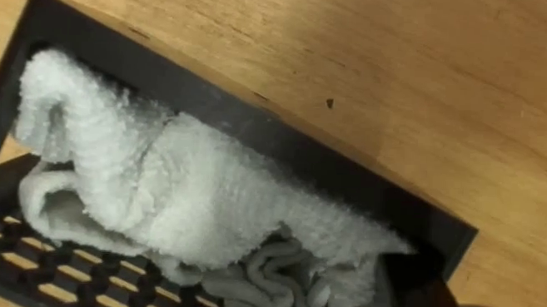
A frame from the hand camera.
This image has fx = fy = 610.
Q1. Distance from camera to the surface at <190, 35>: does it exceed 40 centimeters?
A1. No.

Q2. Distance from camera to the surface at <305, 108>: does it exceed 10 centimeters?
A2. Yes.

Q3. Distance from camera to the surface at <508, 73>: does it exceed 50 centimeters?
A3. No.

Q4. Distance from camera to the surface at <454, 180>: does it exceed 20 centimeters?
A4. Yes.

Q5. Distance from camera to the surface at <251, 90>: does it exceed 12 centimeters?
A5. Yes.

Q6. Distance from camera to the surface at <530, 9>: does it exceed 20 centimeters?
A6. Yes.

